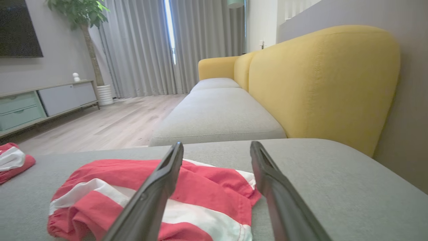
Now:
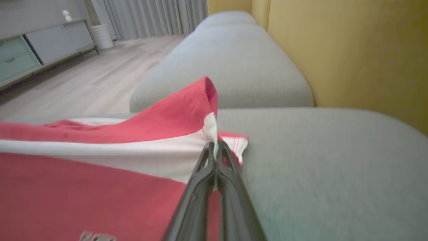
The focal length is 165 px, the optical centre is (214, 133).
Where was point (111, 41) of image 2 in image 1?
[111, 98]
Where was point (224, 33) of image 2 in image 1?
[216, 94]
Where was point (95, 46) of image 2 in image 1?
[97, 102]
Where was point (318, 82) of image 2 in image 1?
[287, 124]
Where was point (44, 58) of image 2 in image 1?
[50, 111]
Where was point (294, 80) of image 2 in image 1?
[271, 123]
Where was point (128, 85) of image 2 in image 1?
[130, 134]
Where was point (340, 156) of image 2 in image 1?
[299, 156]
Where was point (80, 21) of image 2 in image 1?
[87, 82]
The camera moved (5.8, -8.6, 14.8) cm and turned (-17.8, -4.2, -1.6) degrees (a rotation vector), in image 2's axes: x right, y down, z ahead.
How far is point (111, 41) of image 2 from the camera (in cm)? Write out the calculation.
Match in image 1: (111, 98)
Lens distortion: small
With the camera's turn undone = (111, 98) rotated by (17.8, 4.2, 1.6) degrees = (117, 39)
Parallax in x = 117 − 111 = 6 px, too small to triangulate
Depth ≈ 277.1 cm
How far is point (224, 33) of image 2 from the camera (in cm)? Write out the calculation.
Match in image 1: (216, 94)
Lens distortion: small
With the camera's turn undone = (216, 94) rotated by (17.8, 4.2, 1.6) degrees = (231, 33)
Parallax in x = 231 − 224 = 7 px, too small to triangulate
Depth ≈ 93.6 cm
